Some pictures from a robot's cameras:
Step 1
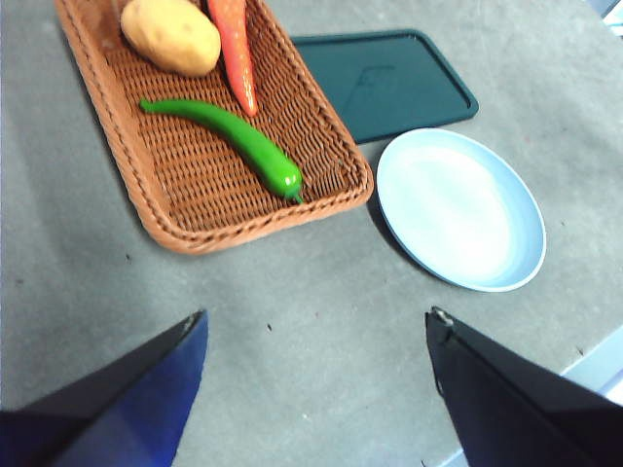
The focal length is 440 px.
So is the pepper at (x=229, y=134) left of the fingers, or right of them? Left
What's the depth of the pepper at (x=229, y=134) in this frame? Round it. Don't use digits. Thirty-nine centimetres
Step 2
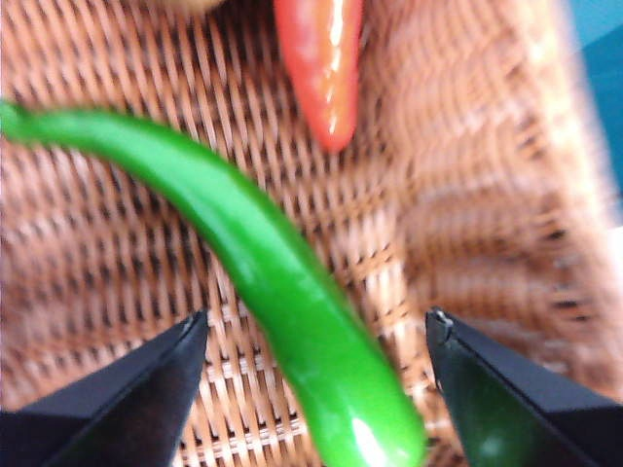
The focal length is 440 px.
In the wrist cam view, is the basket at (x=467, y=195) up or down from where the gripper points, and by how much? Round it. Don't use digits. Four centimetres up
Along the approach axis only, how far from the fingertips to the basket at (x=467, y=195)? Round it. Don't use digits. Two centimetres
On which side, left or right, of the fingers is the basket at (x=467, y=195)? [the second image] Right
